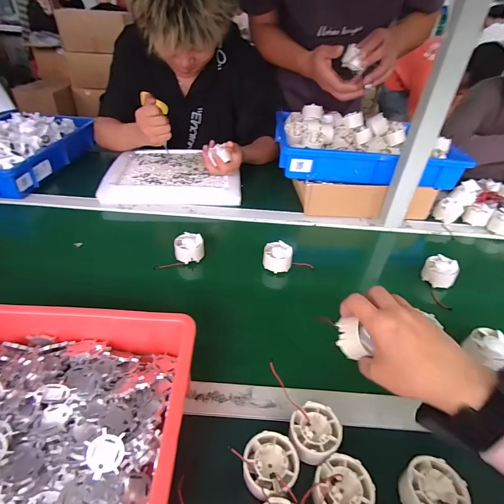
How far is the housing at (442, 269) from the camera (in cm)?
56.8
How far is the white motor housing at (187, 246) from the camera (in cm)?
59.3
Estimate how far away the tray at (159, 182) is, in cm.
84.4
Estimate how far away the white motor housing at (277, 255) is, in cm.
58.4
